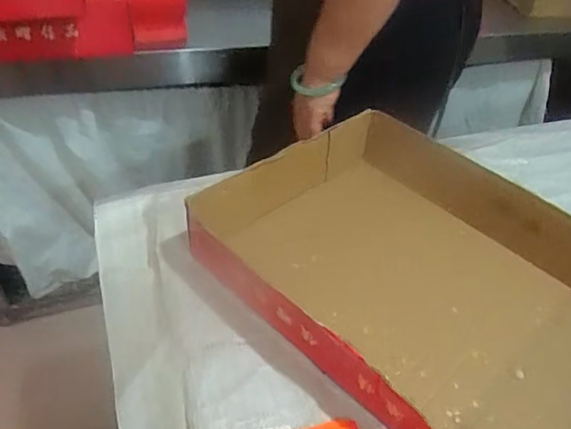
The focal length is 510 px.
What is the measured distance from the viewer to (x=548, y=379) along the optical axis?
0.50 meters

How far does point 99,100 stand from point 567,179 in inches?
34.37

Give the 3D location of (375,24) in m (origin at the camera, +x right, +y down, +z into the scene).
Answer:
(0.112, -0.230, 0.635)

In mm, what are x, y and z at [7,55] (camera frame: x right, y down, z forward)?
(-458, -261, 936)

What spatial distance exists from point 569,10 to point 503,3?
1.057 feet

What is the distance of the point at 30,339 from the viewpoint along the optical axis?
137.1 centimetres

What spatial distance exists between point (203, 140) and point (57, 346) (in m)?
0.68

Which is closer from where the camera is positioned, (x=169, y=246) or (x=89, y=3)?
(x=169, y=246)

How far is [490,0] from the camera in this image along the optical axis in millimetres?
1582

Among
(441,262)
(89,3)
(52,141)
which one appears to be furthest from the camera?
(52,141)

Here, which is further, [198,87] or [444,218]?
[198,87]

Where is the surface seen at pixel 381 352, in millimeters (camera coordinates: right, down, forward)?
(103, 148, 530)

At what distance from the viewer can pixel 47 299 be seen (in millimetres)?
1318

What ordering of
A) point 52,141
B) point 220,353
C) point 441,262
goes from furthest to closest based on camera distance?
point 52,141
point 441,262
point 220,353

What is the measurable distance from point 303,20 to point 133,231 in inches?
19.28

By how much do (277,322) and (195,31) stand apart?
0.82 metres

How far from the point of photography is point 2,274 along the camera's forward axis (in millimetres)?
1255

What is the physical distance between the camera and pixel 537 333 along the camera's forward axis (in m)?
0.55

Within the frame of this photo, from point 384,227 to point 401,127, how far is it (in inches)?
5.87

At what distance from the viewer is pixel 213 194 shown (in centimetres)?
59.7

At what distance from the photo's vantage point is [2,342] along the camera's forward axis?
4.466ft

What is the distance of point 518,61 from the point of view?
1.30 metres

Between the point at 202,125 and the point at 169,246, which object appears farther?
the point at 202,125
